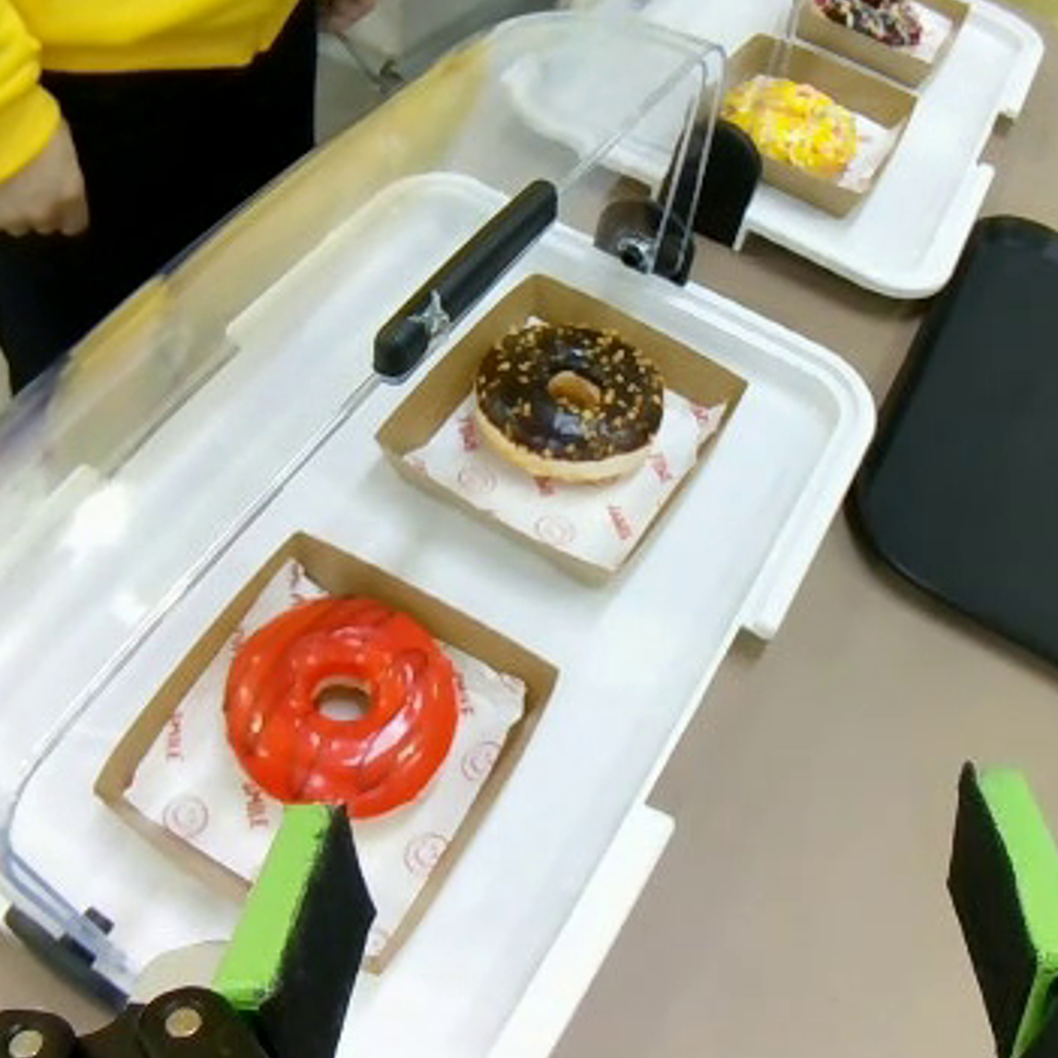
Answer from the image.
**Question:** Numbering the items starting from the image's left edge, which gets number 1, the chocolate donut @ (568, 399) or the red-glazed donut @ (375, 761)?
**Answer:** the red-glazed donut

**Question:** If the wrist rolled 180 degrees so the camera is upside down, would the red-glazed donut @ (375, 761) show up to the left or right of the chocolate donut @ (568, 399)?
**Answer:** right

